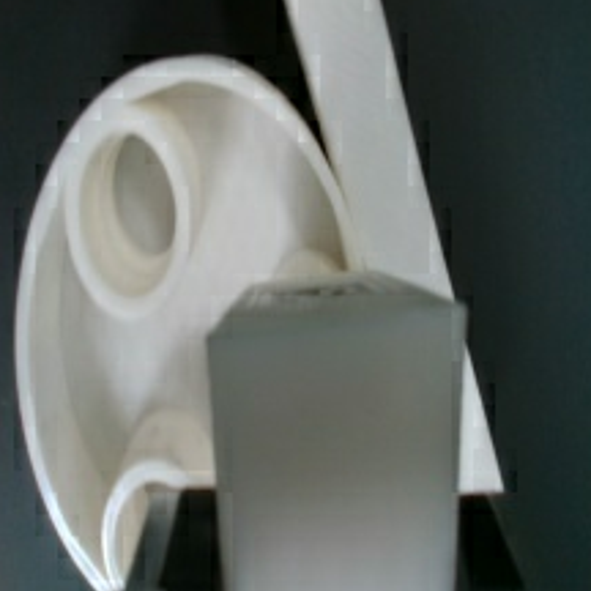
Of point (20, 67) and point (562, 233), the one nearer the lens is point (20, 67).
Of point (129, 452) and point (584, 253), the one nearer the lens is point (129, 452).
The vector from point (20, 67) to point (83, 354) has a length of 5 centimeters.
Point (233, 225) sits 14 centimeters from the camera.
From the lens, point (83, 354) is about 14 centimeters away.
